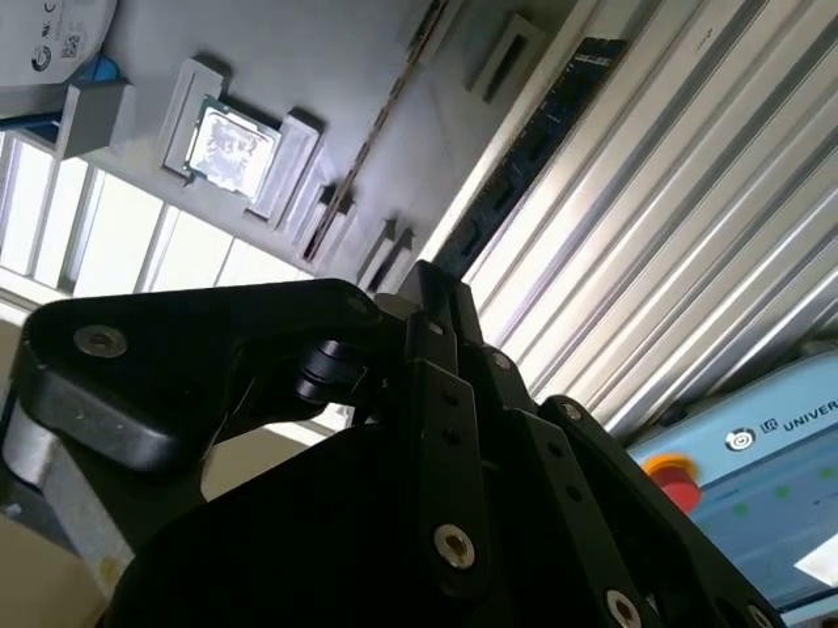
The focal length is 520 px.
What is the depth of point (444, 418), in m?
0.08
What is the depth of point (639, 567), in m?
0.09
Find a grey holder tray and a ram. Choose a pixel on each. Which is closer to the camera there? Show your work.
Grey holder tray: pixel (394, 54), depth ≈ 23.1 cm
Ram: pixel (540, 149), depth ≈ 13.8 cm
Compare the depths: 13.8 < 23.1
Closer to the camera: ram
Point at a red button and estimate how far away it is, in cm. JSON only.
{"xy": [671, 478], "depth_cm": 30.3}
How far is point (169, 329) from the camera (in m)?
0.08
